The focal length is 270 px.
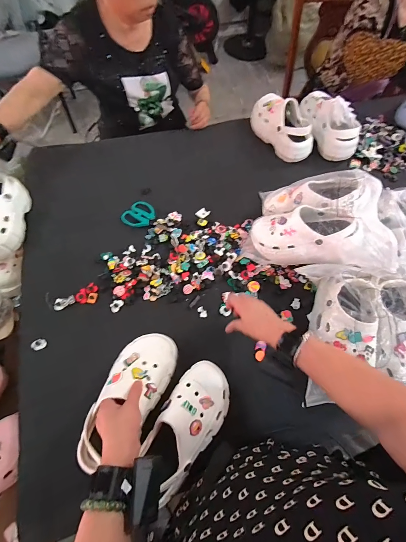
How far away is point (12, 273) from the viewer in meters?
0.749

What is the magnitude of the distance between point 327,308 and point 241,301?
197 millimetres

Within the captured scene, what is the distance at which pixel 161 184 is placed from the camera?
0.857 meters

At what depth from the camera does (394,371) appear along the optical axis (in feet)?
1.675

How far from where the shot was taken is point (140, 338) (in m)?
0.577

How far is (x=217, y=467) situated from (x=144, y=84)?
1.130 metres

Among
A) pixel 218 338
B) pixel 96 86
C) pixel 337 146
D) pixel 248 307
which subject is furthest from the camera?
pixel 96 86

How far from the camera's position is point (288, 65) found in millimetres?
1303

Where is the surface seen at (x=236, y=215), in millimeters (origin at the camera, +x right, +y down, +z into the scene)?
(112, -177, 885)

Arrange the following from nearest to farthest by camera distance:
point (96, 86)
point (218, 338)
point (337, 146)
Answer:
point (218, 338), point (337, 146), point (96, 86)

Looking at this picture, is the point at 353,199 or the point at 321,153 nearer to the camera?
the point at 353,199

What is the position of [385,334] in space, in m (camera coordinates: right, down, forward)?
(0.363, 0.127, 0.520)

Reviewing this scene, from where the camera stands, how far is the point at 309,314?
2.097ft

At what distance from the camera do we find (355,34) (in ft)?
2.801

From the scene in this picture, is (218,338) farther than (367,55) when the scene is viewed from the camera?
No

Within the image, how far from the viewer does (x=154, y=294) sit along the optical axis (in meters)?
0.673

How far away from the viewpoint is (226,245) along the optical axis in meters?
0.722

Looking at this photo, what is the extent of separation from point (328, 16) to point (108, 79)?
991 millimetres

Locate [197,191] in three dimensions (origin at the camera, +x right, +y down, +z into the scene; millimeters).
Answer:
(-16, -250, 881)

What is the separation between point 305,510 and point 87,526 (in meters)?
0.262

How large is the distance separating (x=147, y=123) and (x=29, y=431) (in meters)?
1.010

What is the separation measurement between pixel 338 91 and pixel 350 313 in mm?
1066

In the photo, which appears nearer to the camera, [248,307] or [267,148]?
[248,307]
